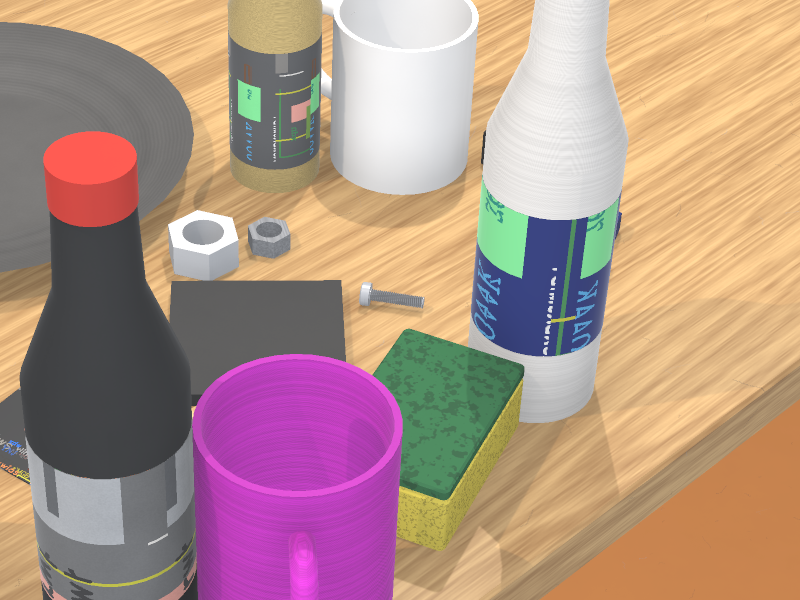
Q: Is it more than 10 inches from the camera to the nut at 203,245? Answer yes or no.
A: yes
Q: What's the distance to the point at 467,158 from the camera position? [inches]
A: 40.9 inches
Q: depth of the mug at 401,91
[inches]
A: 38.3 inches
